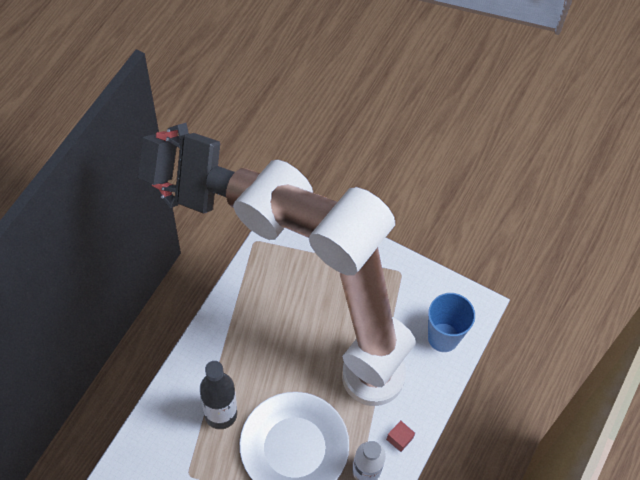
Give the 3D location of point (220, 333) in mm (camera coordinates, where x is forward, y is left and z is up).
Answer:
(2030, 187, -176)

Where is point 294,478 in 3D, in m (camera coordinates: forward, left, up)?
(1.904, 0.045, -0.421)

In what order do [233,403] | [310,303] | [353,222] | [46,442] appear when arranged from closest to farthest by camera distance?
[353,222] < [233,403] < [310,303] < [46,442]

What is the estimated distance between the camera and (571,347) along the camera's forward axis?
2.72m

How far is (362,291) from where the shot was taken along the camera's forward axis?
166.4cm

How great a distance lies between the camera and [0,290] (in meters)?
1.95

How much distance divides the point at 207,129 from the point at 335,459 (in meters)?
1.32

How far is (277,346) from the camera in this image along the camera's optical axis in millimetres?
2022

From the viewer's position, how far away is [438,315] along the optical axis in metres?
2.02

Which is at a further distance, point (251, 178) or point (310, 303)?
point (310, 303)

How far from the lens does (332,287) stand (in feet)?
6.83

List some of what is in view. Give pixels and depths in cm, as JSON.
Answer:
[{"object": "cup", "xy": [449, 320], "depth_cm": 203.6}, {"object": "cube", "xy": [400, 436], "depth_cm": 191.4}]

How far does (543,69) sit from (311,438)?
62.67 inches

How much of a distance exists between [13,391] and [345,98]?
1295 millimetres

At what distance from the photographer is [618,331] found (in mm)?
2745

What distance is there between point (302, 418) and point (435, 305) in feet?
1.04

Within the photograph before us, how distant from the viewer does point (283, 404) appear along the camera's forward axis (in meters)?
1.96

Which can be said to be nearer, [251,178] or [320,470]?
[251,178]
